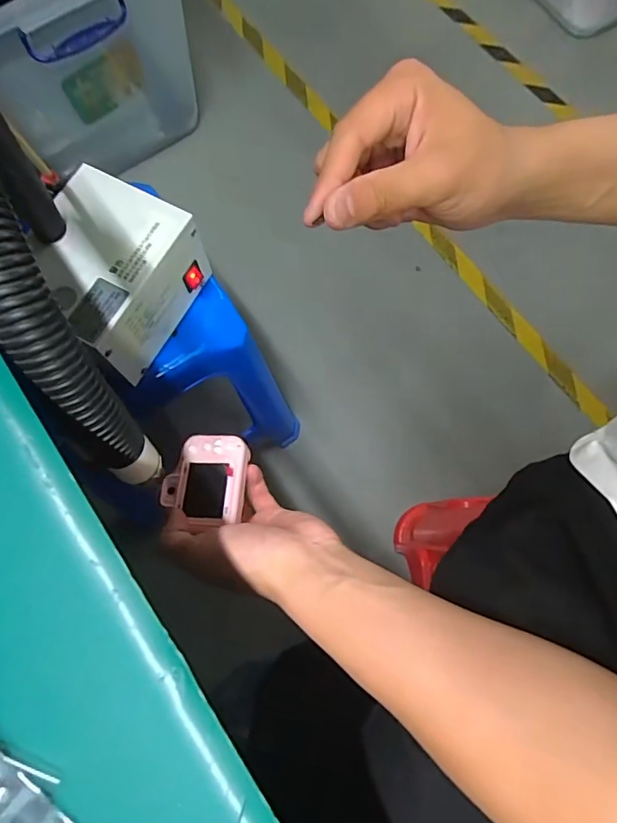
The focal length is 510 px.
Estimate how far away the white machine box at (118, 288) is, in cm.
50.9
